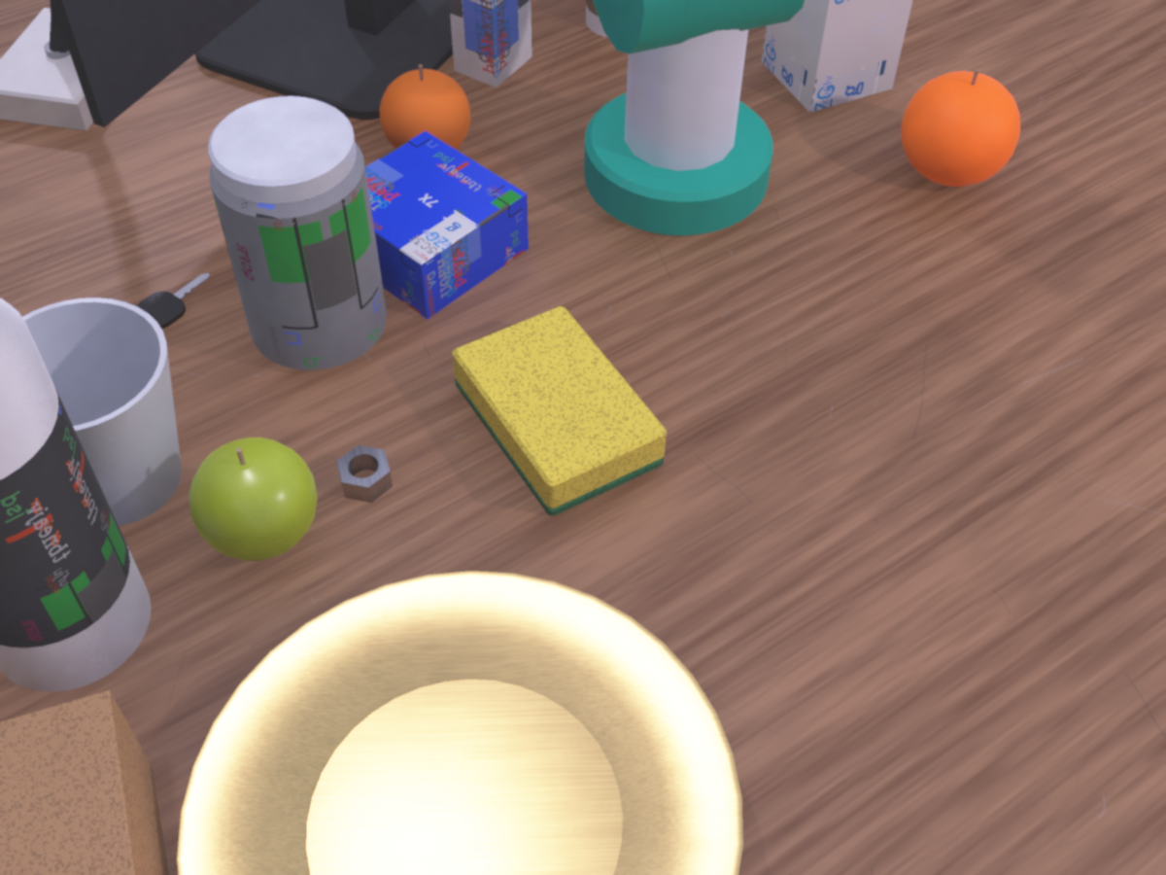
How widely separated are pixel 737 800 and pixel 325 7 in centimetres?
67.9

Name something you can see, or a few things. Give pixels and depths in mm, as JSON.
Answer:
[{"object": "nut", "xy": [364, 463], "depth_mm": 680}, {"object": "sponge", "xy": [559, 409], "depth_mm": 676}]

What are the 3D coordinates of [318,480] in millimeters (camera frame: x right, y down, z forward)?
(-141, 23, 680)

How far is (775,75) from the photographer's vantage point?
91.9 centimetres

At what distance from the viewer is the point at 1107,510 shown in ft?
2.209

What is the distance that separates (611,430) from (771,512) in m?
0.094

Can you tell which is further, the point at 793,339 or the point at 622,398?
the point at 793,339

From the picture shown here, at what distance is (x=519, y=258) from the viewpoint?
0.794m

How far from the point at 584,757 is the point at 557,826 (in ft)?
0.113

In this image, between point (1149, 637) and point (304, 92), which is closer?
point (1149, 637)

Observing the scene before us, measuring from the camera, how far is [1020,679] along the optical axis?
1.996ft

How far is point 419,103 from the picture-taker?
2.665ft

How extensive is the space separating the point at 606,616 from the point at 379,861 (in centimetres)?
15.1

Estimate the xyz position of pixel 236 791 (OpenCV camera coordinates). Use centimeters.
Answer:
(-15.0, 15.4, 55.2)

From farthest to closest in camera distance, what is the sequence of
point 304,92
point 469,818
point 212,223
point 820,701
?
point 304,92 → point 212,223 → point 820,701 → point 469,818

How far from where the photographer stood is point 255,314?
0.703m

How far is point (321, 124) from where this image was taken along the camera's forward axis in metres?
0.655

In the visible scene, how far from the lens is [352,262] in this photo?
0.681 m
